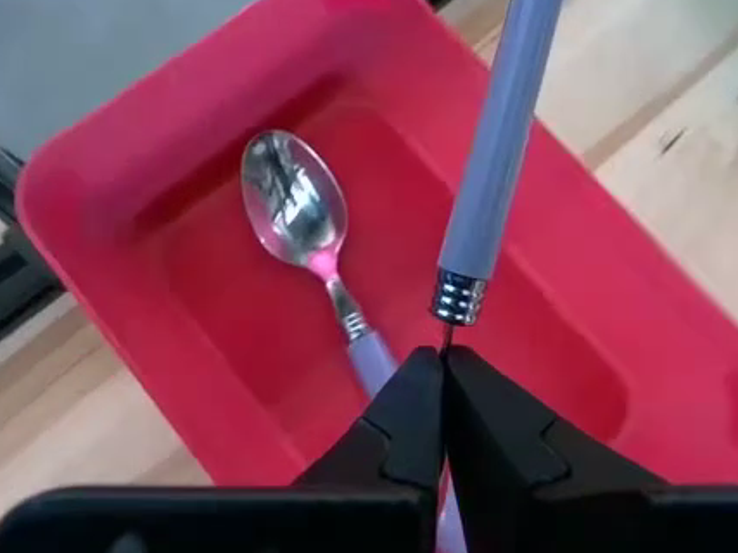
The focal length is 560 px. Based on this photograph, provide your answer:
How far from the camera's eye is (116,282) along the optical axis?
0.17 m

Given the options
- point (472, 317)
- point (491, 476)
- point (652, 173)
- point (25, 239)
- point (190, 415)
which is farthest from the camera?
point (652, 173)

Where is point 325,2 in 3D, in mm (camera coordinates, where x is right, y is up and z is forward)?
(-13, 82, 169)

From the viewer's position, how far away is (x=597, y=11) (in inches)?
9.29

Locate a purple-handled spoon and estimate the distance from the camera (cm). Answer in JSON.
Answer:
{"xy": [500, 133], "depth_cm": 9.5}

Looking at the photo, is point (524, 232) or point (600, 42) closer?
point (524, 232)

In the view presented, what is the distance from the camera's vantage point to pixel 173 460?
0.20m

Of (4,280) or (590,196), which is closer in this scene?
(590,196)

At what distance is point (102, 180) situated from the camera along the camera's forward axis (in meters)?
0.17

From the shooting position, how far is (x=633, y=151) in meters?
0.22

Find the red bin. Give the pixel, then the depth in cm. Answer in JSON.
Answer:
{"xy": [121, 185], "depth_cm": 17.5}

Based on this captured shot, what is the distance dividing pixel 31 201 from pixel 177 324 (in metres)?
0.06

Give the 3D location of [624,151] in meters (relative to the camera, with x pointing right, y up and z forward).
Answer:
(0.104, 0.051, 0.221)

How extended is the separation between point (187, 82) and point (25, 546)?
0.489ft

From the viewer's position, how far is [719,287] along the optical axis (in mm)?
208

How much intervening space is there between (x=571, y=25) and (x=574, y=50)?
0.01m

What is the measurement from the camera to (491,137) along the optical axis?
96 mm

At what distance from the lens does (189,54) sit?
156 mm

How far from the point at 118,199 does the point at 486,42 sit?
15.7 cm
